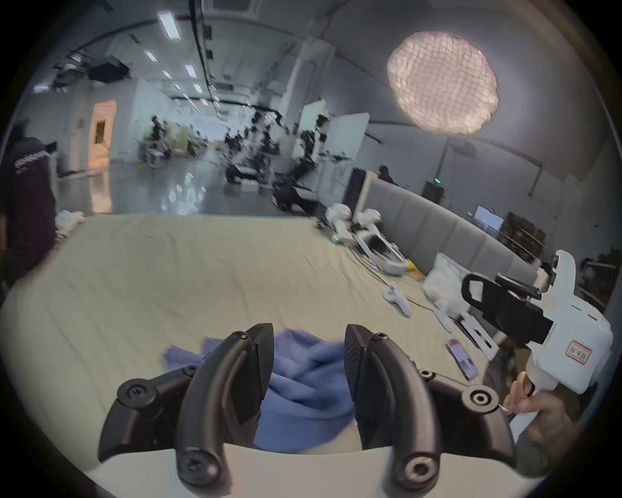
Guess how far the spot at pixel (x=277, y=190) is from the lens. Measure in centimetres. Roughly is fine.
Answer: Around 263 cm.
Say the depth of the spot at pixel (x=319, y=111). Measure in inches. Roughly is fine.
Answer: Around 118 in.
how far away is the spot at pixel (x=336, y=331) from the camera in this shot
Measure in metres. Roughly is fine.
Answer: Around 0.44 m.
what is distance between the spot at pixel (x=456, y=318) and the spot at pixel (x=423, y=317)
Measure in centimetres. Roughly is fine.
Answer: Around 21 cm.
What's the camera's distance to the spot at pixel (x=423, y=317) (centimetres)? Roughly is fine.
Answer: Around 56 cm.
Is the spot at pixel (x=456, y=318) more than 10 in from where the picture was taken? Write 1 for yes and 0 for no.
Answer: 1
